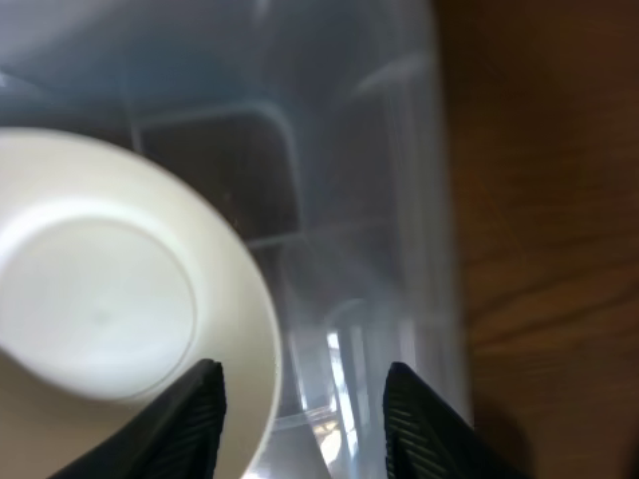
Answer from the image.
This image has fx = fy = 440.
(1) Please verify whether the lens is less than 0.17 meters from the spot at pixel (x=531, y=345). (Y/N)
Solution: N.
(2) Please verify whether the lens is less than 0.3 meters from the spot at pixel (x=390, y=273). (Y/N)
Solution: Y.
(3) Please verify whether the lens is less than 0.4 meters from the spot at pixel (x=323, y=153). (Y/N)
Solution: Y.
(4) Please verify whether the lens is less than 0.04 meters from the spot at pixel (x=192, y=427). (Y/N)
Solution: N.
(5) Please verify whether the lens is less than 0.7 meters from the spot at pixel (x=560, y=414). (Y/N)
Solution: Y.
